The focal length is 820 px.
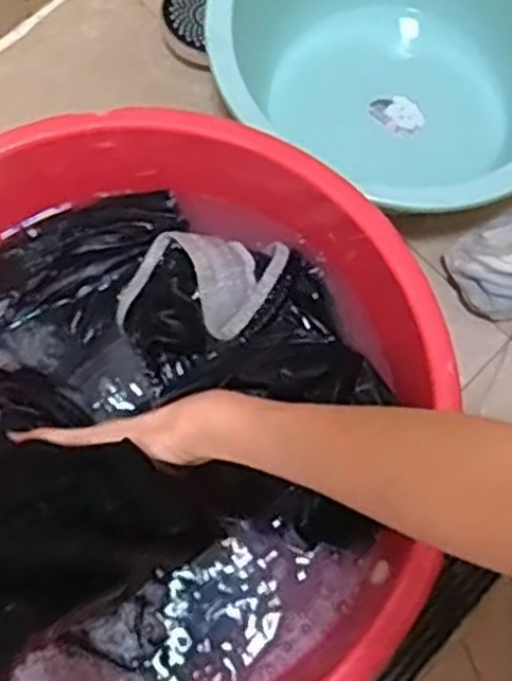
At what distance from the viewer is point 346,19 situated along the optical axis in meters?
0.845

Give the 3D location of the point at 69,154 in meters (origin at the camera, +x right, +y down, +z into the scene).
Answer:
(-0.159, -0.160, 0.695)

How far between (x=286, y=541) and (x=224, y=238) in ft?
0.899

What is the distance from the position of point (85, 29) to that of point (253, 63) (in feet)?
0.709

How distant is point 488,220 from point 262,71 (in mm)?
289

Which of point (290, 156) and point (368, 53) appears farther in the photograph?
point (368, 53)

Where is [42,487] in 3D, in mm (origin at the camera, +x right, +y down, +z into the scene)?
(-102, 69, 406)

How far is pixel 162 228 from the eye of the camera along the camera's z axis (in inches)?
30.02

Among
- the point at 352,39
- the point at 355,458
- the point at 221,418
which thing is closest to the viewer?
the point at 355,458

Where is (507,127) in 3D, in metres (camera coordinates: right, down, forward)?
(0.271, -0.230, 0.858)

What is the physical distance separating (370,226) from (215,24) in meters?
0.260

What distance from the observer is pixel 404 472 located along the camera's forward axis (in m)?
0.419

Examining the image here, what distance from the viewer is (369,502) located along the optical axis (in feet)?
1.451

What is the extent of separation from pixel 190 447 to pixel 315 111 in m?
0.511

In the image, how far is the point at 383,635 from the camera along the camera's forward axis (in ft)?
1.949

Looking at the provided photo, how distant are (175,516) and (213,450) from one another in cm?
4.2

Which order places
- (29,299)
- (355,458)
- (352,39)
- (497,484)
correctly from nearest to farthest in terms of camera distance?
(497,484)
(355,458)
(29,299)
(352,39)

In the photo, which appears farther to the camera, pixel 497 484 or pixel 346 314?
pixel 346 314

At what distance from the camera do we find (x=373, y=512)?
1.451ft

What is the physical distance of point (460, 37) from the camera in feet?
2.763

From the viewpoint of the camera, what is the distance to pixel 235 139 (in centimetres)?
66.7

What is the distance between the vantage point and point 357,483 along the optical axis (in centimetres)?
44.4
